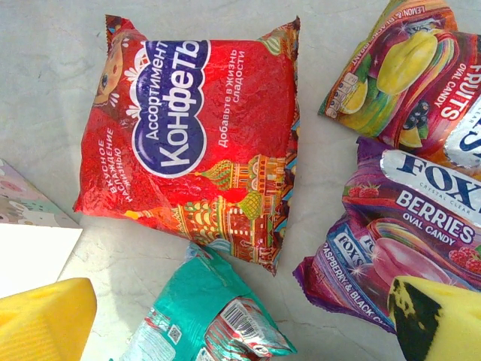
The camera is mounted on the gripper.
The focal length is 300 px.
Would it be wrong to say the fruit packet at (398, 75) is in the left half of the picture?
A. no B. yes
B
Which vertical edge of the frame is not the closest one to the fruit packet at (398, 75), left or right?
A. left B. right
A
